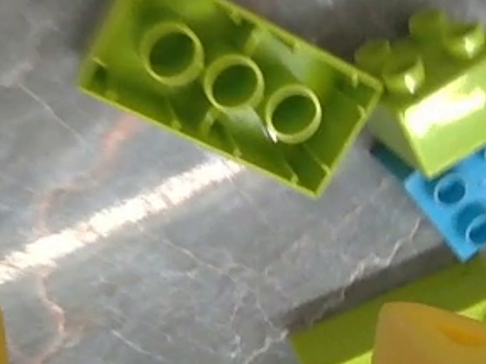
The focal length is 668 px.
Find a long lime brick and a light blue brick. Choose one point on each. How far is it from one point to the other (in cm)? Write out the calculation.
Long lime brick: at (226, 77), depth: about 15.4 cm
Light blue brick: at (479, 188), depth: about 16.8 cm
Offset across the image: about 7.1 cm
Depth offset = 16.8 - 15.4 = 1.4 cm
Distance = sqrt(offset across the image^2 + depth offset^2) = sqrt(7.1^2 + 1.4^2) = 7.2 cm
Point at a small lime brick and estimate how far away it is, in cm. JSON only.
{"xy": [451, 90], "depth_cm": 14.6}
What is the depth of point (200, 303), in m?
0.190
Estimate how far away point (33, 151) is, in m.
0.169
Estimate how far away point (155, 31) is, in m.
0.145
